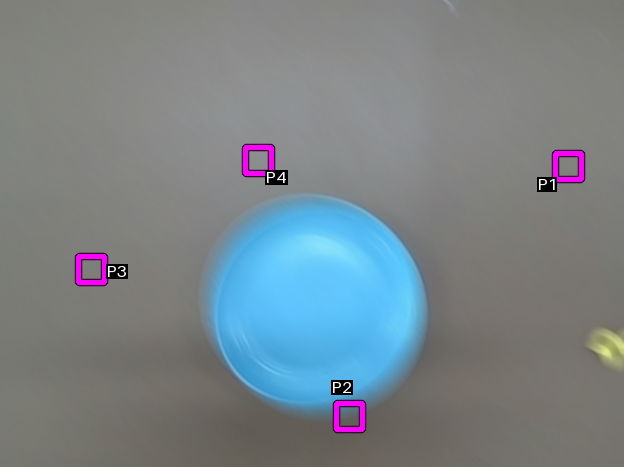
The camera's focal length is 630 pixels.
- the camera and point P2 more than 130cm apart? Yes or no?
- No
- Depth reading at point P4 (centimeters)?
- 59.7cm
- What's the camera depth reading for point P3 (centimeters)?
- 60.0cm
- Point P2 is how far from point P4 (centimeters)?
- 26.4cm
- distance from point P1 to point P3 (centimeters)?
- 47.0cm
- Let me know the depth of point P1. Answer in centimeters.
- 60.0cm
